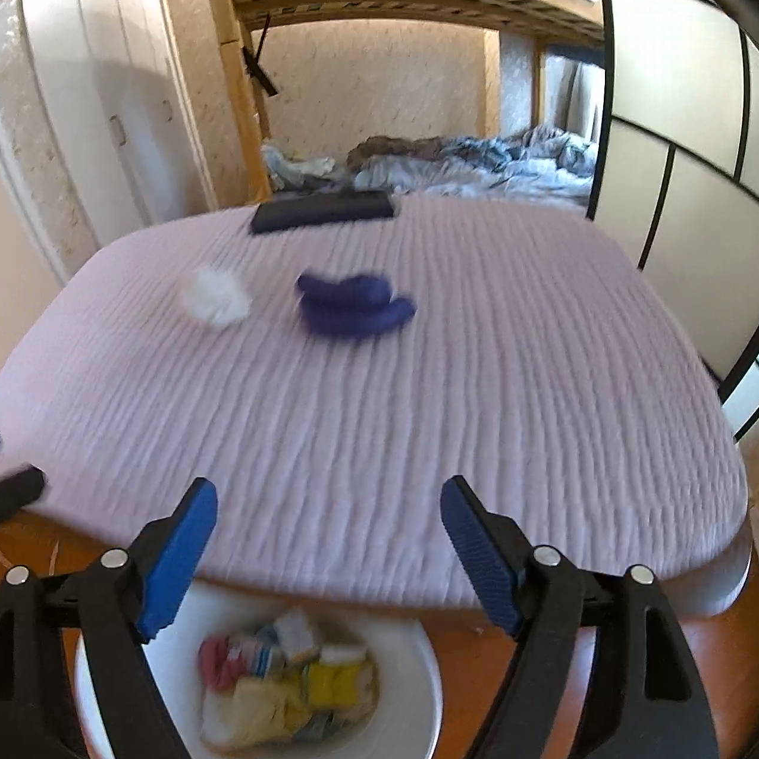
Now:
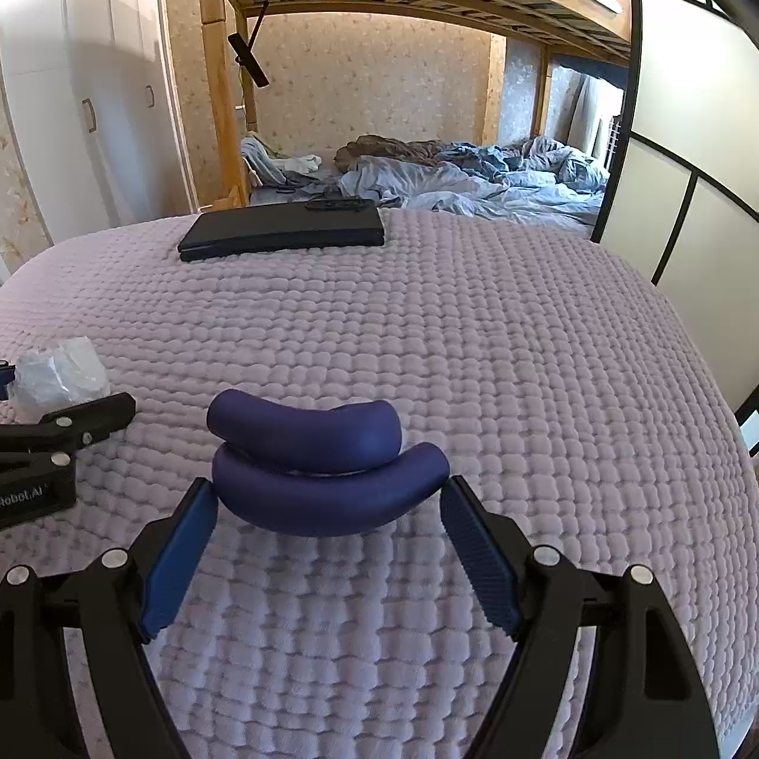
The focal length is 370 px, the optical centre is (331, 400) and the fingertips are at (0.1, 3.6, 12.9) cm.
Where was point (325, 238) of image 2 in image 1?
[355, 215]
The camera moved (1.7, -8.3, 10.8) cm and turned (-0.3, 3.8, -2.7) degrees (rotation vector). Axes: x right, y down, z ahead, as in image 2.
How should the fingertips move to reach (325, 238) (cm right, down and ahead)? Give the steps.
Match in image 1: (355, 215)
Lens distortion: too large to triangulate
Depth: about 27.6 cm
Right of the camera: about -0.4 cm
Down from the camera: about -13.0 cm
From the fingertips = (right, down, depth) - fingertips = (-0.4, -13.0, 27.6) - (0.1, 3.6, 12.9) = (-0.5, -16.6, 14.7) cm
Would the fingertips close on that exact spot? no
